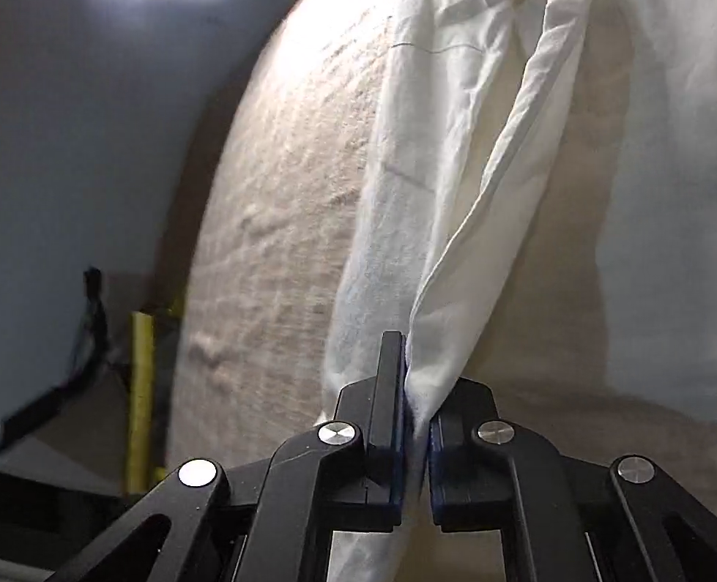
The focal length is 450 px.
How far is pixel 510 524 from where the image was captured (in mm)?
64

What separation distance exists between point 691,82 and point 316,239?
0.661ft

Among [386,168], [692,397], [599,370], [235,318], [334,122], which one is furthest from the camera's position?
[235,318]

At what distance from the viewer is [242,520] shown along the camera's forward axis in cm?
7.1

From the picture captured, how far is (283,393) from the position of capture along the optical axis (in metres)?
0.24

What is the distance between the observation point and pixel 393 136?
164mm

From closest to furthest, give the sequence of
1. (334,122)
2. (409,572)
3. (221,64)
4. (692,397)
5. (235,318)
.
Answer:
(692,397) → (409,572) → (334,122) → (235,318) → (221,64)

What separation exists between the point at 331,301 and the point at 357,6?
0.25 meters

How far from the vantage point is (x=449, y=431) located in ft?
0.27

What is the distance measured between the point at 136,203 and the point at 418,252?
2.48 meters

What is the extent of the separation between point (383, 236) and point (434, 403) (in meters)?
0.08

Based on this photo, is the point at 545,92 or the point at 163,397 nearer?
the point at 545,92

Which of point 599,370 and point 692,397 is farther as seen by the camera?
point 599,370

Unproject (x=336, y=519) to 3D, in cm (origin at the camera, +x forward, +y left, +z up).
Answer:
(7.3, 0.5, -4.1)

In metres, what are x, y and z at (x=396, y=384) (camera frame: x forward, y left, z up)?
(0.101, -0.008, -0.021)

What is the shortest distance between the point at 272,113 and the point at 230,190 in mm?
94

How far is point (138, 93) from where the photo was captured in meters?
2.06

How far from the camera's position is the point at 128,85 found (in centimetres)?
201.4

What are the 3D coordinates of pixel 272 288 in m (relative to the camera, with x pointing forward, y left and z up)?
(0.289, 0.056, 0.001)

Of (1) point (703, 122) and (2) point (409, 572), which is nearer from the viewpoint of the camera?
(1) point (703, 122)

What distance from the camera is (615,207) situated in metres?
0.10

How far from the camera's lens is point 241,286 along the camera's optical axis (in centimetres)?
34.2

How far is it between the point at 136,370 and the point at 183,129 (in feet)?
6.45
